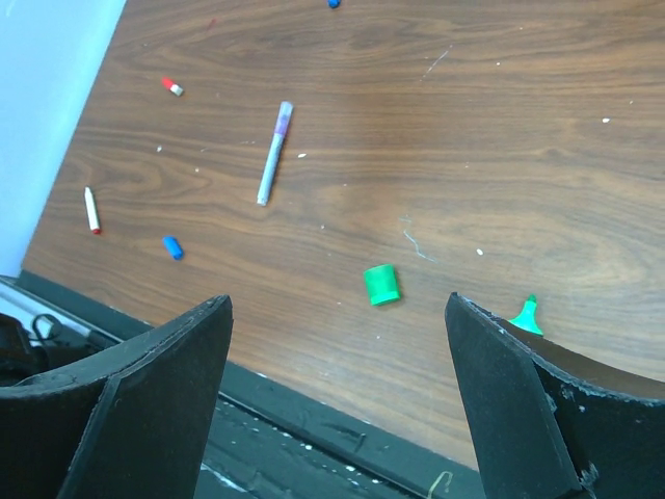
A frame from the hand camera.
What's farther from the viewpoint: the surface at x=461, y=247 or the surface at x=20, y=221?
the surface at x=20, y=221
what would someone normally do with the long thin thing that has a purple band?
it looks like a marker, so it'd be used for writing or drawing.
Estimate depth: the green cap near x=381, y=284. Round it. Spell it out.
fourteen inches
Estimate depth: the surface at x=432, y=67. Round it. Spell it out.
fifteen inches
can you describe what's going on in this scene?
a dark two-fingered gripper is held over a wood-grain surface with a few small items scattered on it, including a marker, some green plastic pieces and some little red, white and blue bits. there are white specks and scuffs on the surface, and a dark ledge runs along its near edge.
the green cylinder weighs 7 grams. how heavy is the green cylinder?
the green cylinder weighs 7 grams.
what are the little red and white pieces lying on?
the brown wood-grain surface
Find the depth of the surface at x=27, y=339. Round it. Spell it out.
seventeen inches
